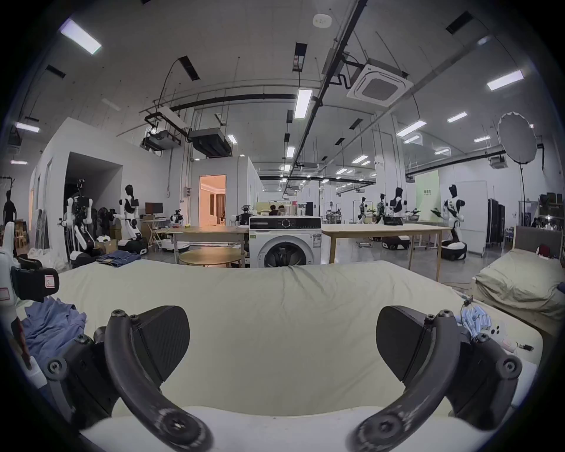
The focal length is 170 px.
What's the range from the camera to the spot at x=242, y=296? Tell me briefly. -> Approximately 1.9 feet.
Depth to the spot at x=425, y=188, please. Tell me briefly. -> The depth is 11.8 feet.
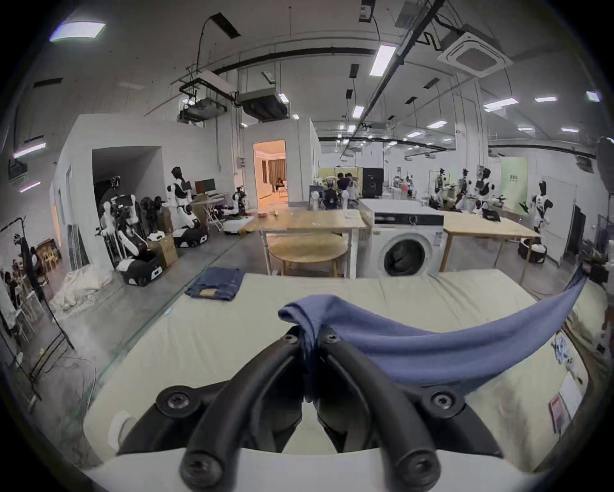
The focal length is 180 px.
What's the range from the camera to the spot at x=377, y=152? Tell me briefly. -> Approximately 22.1 feet.
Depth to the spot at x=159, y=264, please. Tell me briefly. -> The depth is 6.5 feet.
